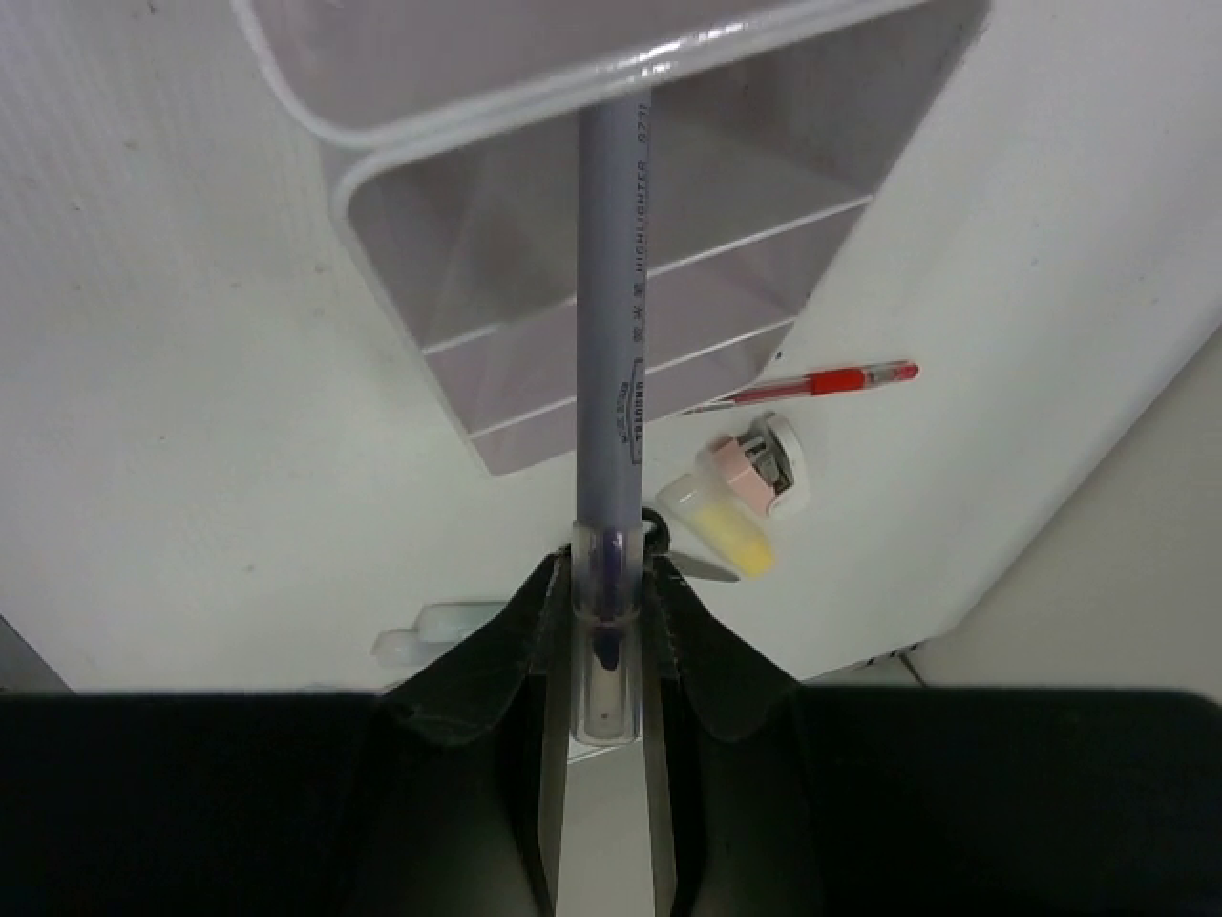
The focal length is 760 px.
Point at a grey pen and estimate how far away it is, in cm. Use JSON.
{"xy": [613, 134], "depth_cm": 11.3}
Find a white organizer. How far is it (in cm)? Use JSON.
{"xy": [757, 153], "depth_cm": 15.2}
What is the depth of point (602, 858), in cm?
71.2
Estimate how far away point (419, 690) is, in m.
0.077
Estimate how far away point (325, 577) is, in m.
0.356
